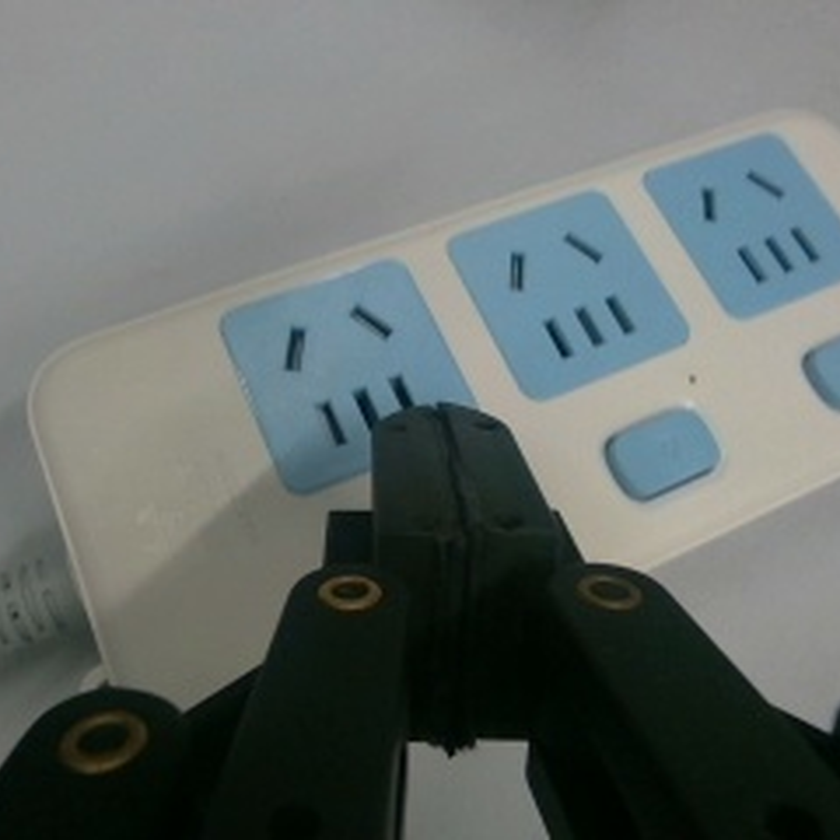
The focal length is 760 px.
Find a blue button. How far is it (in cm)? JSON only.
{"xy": [666, 449], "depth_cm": 12.6}
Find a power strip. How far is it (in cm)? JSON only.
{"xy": [701, 313], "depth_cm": 13.6}
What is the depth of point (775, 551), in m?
0.154
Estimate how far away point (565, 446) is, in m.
0.125
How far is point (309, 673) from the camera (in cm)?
6.1
